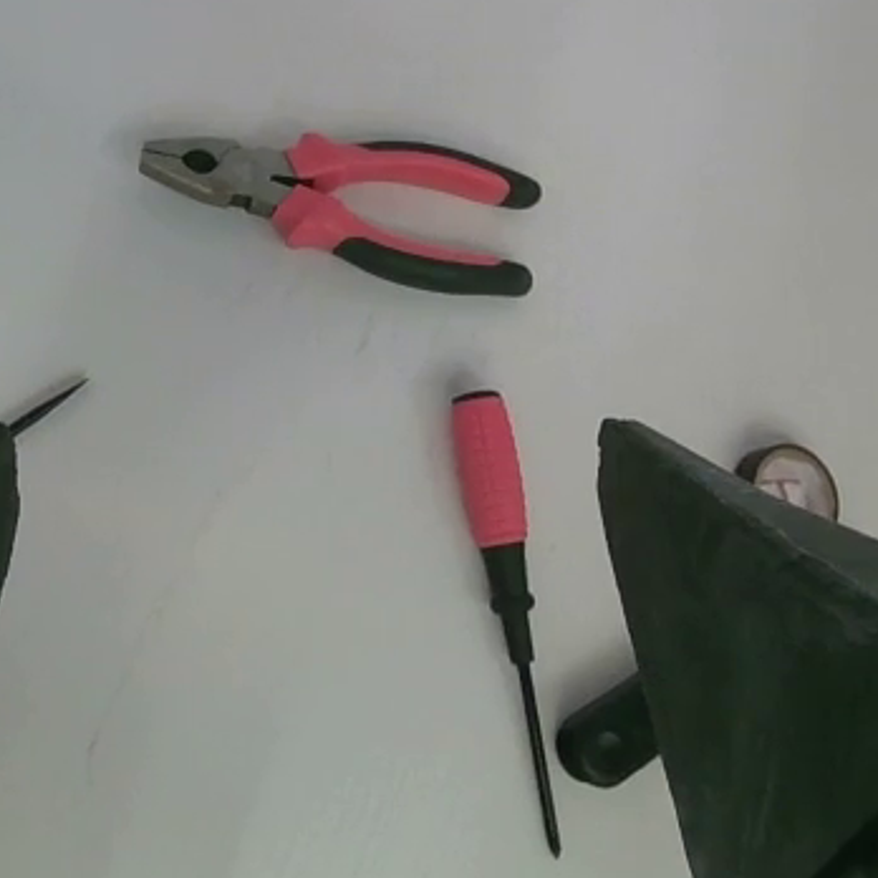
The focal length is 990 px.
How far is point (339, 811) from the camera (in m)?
0.325
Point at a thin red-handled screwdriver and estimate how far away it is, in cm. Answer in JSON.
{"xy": [483, 437], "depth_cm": 35.6}
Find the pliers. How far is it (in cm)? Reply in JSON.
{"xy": [281, 185], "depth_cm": 36.9}
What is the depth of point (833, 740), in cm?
8.2
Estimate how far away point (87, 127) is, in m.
0.375
